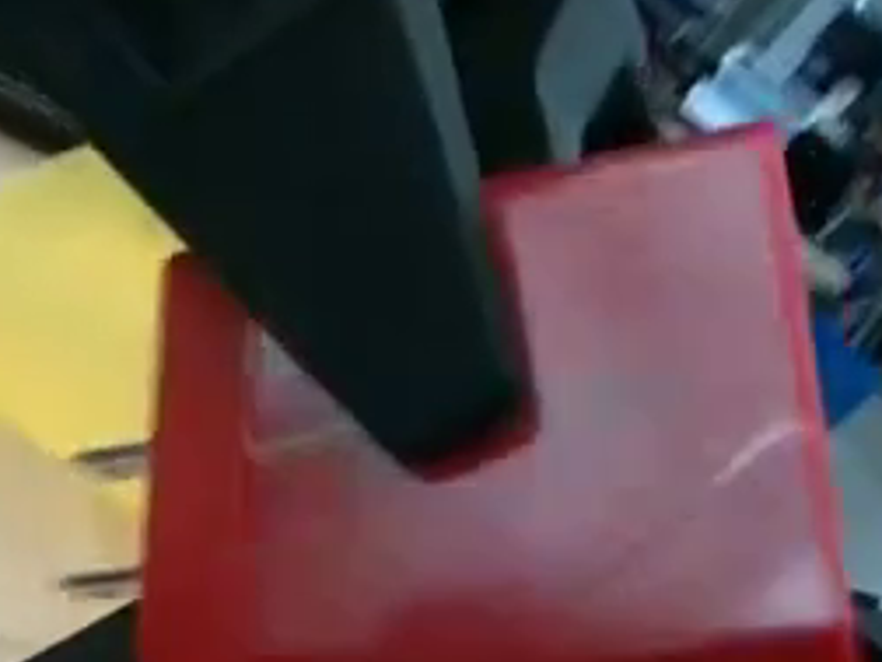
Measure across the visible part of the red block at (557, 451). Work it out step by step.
Actual size ≈ 5.3 cm
Edges: (150, 507), (816, 416)
Size in the image = √((816 − 150)² + (507 − 416)²) = 672 px
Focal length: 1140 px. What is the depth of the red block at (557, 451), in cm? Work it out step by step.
Distance from the camera = focal length × actual size ÷ size in the image = 1140 × 5.3 ÷ 672 = 9.0 cm
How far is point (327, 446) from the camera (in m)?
0.09
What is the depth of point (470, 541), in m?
0.09
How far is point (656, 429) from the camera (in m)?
0.09
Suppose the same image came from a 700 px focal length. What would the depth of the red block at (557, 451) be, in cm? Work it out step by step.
Distance from the camera = focal length × actual size ÷ size in the image = 700 × 5.3 ÷ 672 = 5.5 cm
